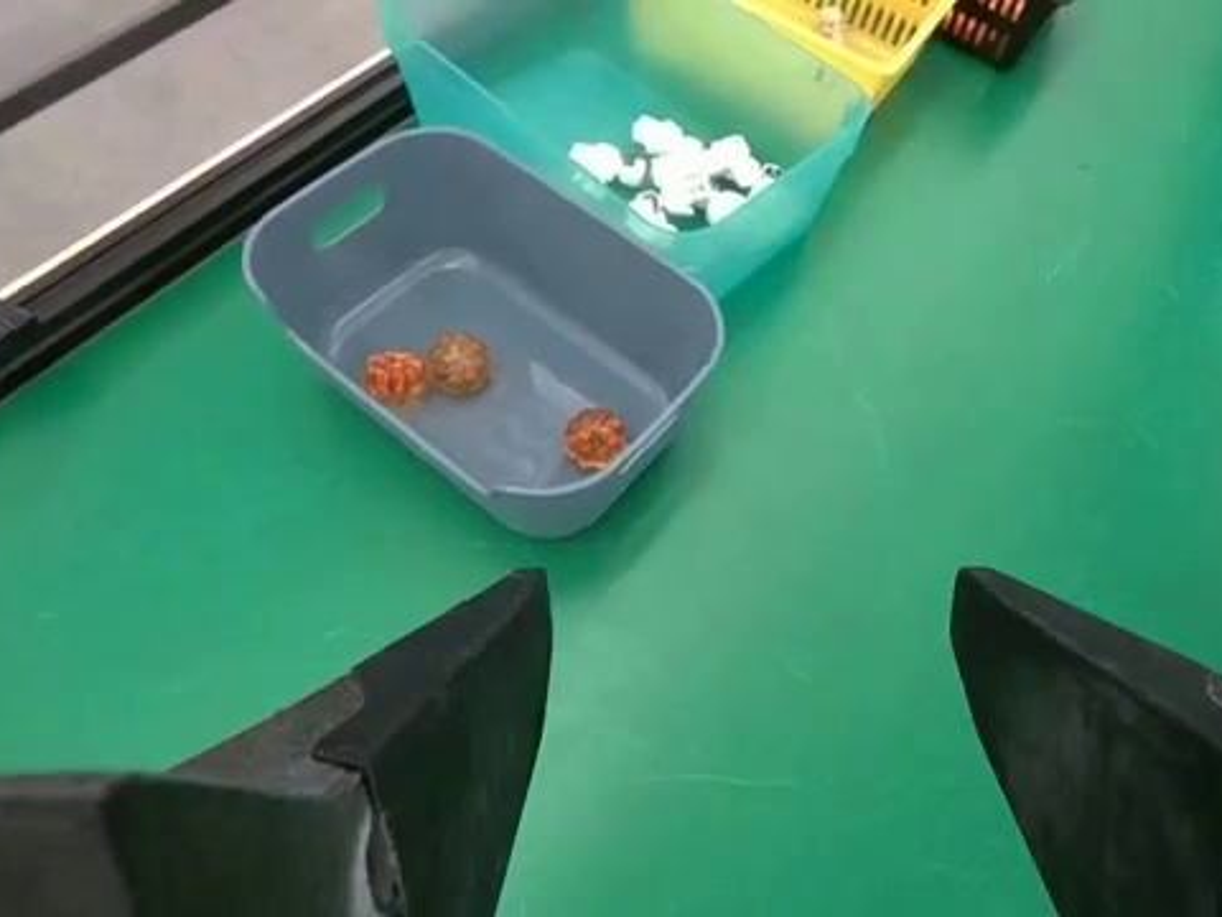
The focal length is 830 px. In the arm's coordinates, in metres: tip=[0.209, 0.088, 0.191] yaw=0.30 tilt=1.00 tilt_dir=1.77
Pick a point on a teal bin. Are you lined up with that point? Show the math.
Teal bin: pixel (535, 75)
Spot straight below the gripper: (620, 877)
Offset right in the image ≈ -0.066 m
Offset up in the image ≈ 0.364 m
Image right, in the arm's axes = (cos(yaw), sin(yaw)) = (cos(0.30), sin(0.30)) = (0.955, 0.296)
Image up, in the arm's axes = (-sin(yaw), cos(yaw)) = (-0.296, 0.955)
Move = offset right · image right + offset up · image up = -0.066 · (0.955, 0.296) + 0.364 · (-0.296, 0.955) = (-0.171, 0.328) m
New position = tip + move = (0.209, 0.088) + (-0.171, 0.328) = (0.038, 0.416) m
Distance to move = √((-0.171)² + 0.328²) = 0.370 m
Lined up (within 0.02 m)? 0.370 ≥ 0.02, so no
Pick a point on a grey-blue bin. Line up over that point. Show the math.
Grey-blue bin: pixel (469, 253)
Spot straight below the gripper: (620, 877)
Offset right in the image ≈ -0.080 m
Offset up in the image ≈ 0.233 m
Image right, in the arm's axes = (cos(yaw), sin(yaw)) = (cos(0.30), sin(0.30)) = (0.955, 0.296)
Image up, in the arm's axes = (-sin(yaw), cos(yaw)) = (-0.296, 0.955)
Move = offset right · image right + offset up · image up = -0.080 · (0.955, 0.296) + 0.233 · (-0.296, 0.955) = (-0.145, 0.199) m
New position = tip + move = (0.209, 0.088) + (-0.145, 0.199) = (0.064, 0.287) m
Distance to move = √((-0.145)² + 0.199²) = 0.246 m
Already lined up (within 0.02 m)? 0.246 ≥ 0.02, so no
